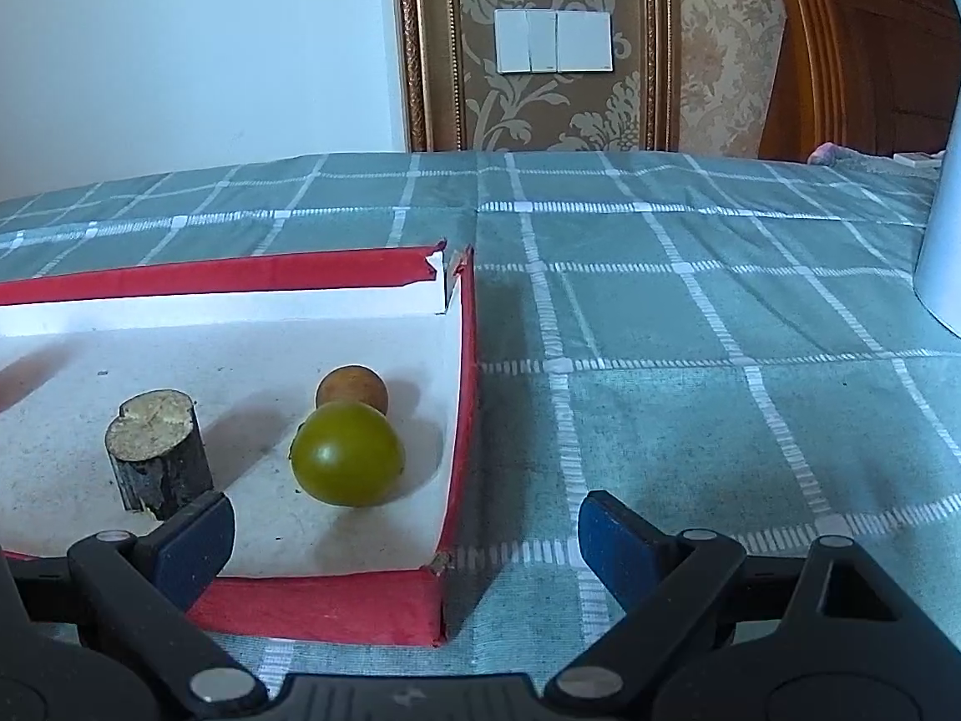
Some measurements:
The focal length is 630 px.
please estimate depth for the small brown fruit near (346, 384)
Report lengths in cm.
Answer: 22.3 centimetres
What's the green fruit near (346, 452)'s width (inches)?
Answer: 1.3 inches
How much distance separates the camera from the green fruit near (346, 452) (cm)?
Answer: 18.8 centimetres
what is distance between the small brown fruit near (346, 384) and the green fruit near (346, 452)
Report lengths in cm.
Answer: 4.0 centimetres
